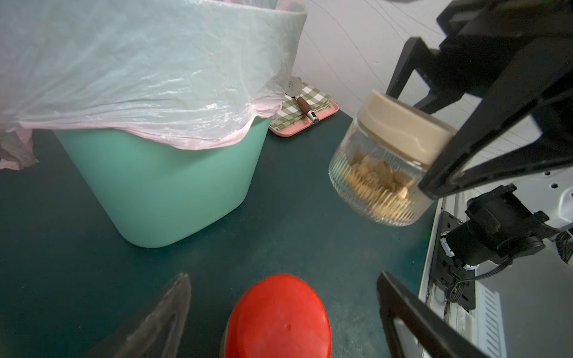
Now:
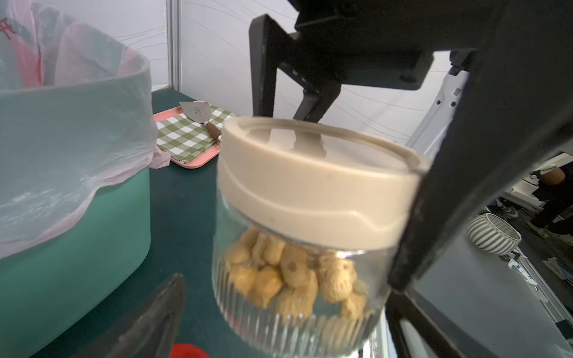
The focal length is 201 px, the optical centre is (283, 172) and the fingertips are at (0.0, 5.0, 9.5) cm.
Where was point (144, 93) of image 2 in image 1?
[298, 37]
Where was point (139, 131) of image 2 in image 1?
[284, 74]
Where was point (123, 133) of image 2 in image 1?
[277, 72]
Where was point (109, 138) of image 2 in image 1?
[269, 74]
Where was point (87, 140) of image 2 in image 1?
[258, 70]
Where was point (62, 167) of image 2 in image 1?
[239, 88]
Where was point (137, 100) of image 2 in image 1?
[294, 42]
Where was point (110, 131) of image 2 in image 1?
[271, 67]
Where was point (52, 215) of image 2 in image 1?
[225, 128]
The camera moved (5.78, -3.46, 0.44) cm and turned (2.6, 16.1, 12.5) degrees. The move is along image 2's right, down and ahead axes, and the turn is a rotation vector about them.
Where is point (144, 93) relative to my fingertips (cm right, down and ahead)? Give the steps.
In image 1: (298, 37)
Lens distortion: small
Without the rotation = (298, 37) rotated by (-2.6, -16.1, -12.5) degrees = (212, 51)
Shift in x = 212 − 144 = 68 px
Pixels from centre = 212 − 283 = -71 px
Depth = (focal length × move right − pixels from centre × move ahead) ÷ shift = (201 × 5.78 − (-71) × 0.44) ÷ 68 = (1161.78 − (-31.24)) ÷ 68 = 1193.02 ÷ 68 = 17.5 cm
Right of the camera ≈ -12.1 cm
Down from the camera ≈ -6.5 cm
Offset = (right, down, depth) − fingertips = (-12.1, -6.5, 17.5) − (0.0, 5.0, 9.5) = (-12.1, -11.5, 8.0) cm
If I closed now, would that point be between the fingertips? no
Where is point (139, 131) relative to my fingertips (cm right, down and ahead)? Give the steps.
In image 1: (284, 74)
Lens distortion: small
Without the rotation = (284, 74) rotated by (-2.6, -16.1, -12.5) degrees = (206, 89)
Shift in x = 206 − 139 = 67 px
Pixels from centre = 206 − 283 = -77 px
Depth = (focal length × move right − pixels from centre × move ahead) ÷ shift = (201 × 5.78 − (-77) × 0.44) ÷ 67 = (1161.78 − (-33.88)) ÷ 67 = 1195.66 ÷ 67 = 17.8 cm
Right of the camera ≈ -12.8 cm
Down from the camera ≈ -3.4 cm
Offset = (right, down, depth) − fingertips = (-12.8, -3.4, 17.8) − (0.0, 5.0, 9.5) = (-12.8, -8.4, 8.3) cm
If I closed now, would that point be between the fingertips? no
